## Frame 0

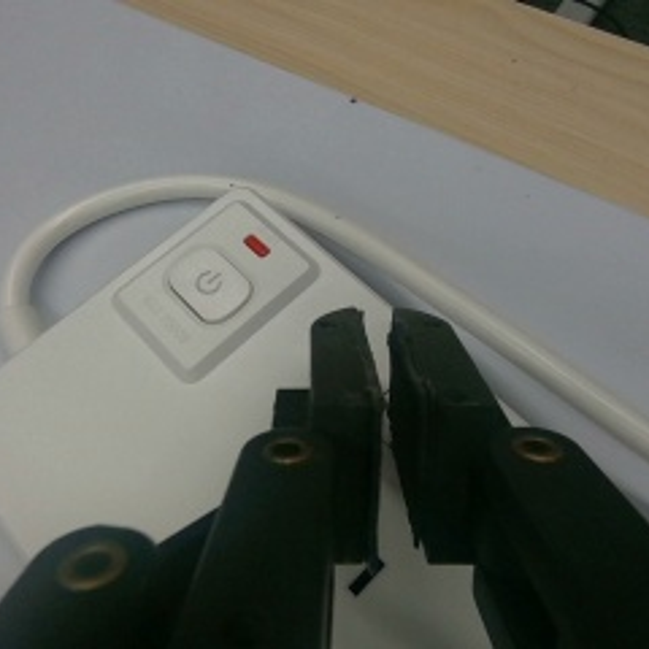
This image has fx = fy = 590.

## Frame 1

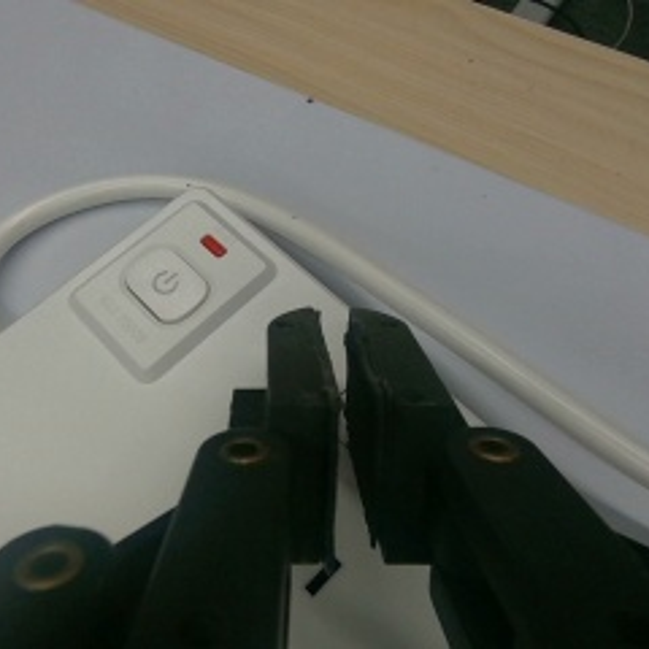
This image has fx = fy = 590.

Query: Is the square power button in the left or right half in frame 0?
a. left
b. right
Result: a
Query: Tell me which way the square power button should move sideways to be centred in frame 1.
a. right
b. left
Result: a
